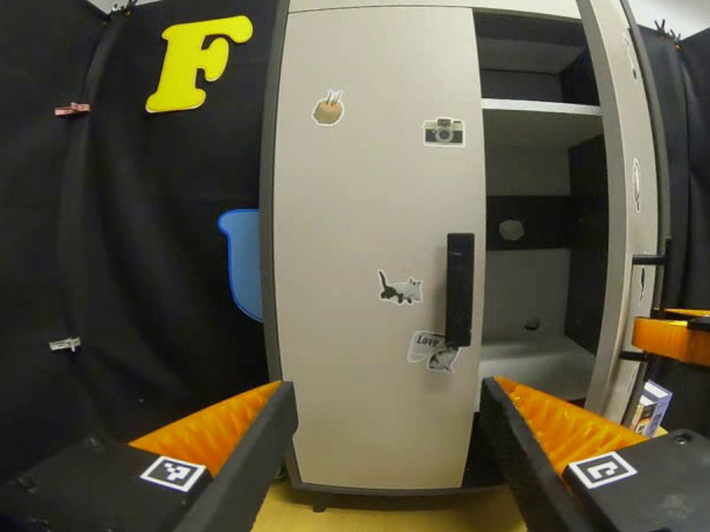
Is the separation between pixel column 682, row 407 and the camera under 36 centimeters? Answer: no
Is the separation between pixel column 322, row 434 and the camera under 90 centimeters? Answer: yes
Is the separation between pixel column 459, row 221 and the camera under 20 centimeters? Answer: no
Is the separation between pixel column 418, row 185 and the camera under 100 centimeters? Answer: yes
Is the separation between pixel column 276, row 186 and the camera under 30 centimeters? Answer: no
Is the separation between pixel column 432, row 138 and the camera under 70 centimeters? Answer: yes
